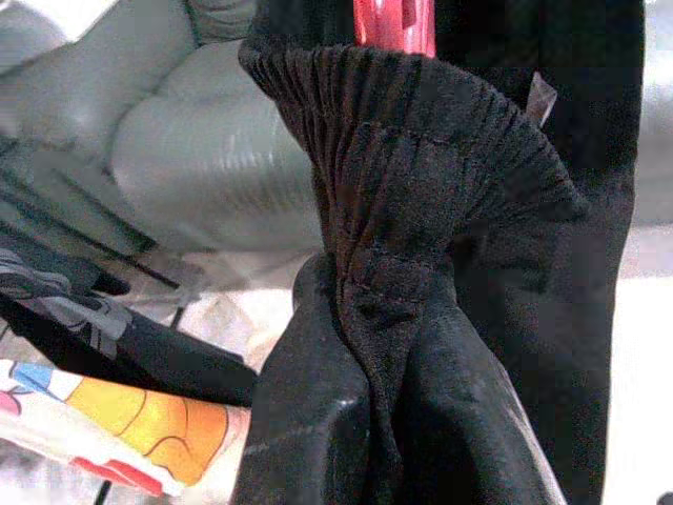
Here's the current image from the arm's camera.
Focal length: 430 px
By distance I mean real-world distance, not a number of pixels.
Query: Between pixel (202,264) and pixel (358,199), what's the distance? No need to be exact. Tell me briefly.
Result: Approximately 119 centimeters.
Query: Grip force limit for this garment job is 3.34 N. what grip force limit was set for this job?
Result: The grip force limit is 3.34 N.
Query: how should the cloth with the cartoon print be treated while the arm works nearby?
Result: Keep the arm clear of it so it doesn't get snagged or dragged along.
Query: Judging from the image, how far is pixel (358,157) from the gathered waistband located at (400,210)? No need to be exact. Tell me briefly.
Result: 1 centimeter
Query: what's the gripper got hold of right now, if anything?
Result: It's pinching the stretchy gathered edge of a black garment between its fingers.
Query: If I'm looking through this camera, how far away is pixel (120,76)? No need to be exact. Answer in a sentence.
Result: It's roughly 90 centimeters from the lens.
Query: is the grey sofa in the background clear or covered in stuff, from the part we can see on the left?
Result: The part of the seat visible on the left looks clear.
